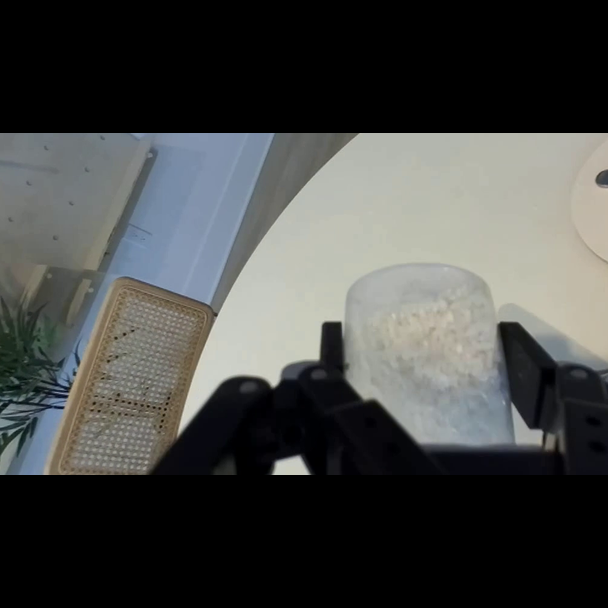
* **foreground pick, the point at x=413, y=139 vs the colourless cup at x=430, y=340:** colourless cup at x=430, y=340
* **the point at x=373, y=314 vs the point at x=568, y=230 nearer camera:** point at x=373, y=314
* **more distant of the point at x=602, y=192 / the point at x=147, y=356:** point at x=147, y=356
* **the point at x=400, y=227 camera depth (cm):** 66.9
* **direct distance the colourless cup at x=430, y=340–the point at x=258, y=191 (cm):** 235.8
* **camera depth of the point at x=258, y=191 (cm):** 240.6
